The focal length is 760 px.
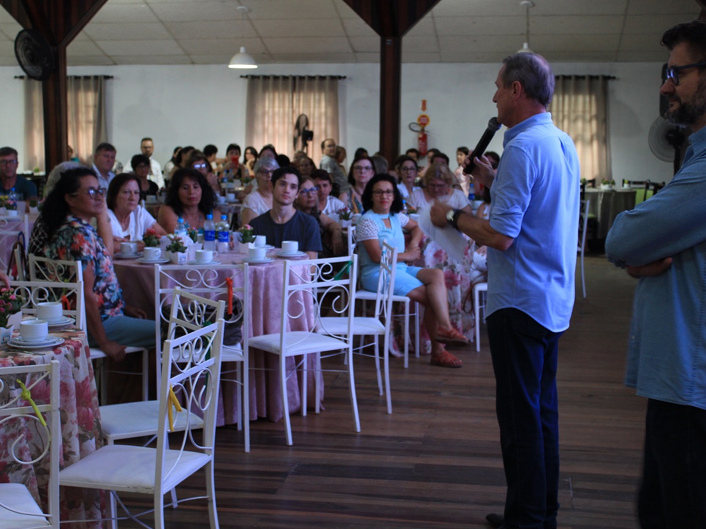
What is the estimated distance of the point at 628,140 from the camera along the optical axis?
41.6 ft

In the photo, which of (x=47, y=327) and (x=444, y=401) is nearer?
(x=47, y=327)

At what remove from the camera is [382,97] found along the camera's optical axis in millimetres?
8222

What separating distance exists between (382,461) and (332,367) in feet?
5.09

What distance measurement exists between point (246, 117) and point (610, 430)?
11.2 m

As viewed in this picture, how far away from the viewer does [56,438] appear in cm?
174

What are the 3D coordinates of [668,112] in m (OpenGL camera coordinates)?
(0.65, 0.31, -1.55)

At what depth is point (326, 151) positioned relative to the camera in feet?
36.7

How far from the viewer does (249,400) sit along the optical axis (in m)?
3.71

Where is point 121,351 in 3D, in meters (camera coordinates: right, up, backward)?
(-1.03, -0.39, -3.39)

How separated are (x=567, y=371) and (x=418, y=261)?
128 centimetres

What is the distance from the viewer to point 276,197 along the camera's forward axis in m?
4.53

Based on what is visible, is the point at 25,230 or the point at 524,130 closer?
the point at 524,130

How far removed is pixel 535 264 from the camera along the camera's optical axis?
2.20 metres

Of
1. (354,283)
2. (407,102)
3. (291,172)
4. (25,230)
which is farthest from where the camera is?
(407,102)

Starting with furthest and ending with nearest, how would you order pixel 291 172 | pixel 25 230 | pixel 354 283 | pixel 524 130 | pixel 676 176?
pixel 25 230 → pixel 291 172 → pixel 354 283 → pixel 524 130 → pixel 676 176

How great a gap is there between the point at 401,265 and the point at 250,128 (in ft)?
30.9

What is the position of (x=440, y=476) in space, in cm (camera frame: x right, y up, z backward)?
(36, -86, -306)

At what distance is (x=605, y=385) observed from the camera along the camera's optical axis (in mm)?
4364

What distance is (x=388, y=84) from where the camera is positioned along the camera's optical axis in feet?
27.0

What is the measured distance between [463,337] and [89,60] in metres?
11.5

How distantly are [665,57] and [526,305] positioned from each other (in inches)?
448

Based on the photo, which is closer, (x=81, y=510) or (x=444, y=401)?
(x=81, y=510)
